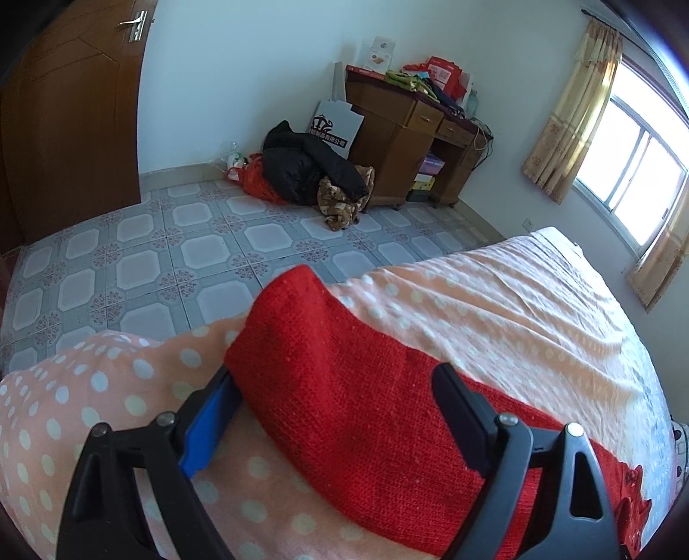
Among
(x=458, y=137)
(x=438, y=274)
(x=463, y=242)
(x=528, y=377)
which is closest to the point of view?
(x=528, y=377)

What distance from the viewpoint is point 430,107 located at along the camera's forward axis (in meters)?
1.06

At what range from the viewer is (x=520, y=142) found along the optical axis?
1391 mm

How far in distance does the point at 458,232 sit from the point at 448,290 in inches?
69.88

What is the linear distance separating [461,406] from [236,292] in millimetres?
874

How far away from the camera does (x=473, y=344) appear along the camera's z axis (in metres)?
0.16

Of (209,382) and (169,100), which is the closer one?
(209,382)

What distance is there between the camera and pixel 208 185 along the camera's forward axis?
49.29 inches

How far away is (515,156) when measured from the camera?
146.9 centimetres

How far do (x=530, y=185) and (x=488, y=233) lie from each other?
0.55 m

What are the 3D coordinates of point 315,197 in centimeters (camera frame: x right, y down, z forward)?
(-10.6, -49.2, 129.1)

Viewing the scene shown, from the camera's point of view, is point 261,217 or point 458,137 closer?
point 261,217

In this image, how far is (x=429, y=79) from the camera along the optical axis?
101.6 centimetres

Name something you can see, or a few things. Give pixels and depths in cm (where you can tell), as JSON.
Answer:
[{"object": "wooden door", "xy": [64, 107]}, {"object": "curtained window", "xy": [637, 172]}, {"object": "tiled floor", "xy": [172, 258], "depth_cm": 86.8}, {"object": "peach polka-dot sheet", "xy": [495, 310], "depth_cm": 19.0}, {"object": "wooden desk", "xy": [409, 142], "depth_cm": 121.2}]

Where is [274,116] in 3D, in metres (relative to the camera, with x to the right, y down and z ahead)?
(-0.352, -1.005, 1.223)

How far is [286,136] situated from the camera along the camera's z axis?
123.1 centimetres

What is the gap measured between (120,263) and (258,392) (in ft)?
3.51

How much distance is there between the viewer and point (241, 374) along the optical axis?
0.10m
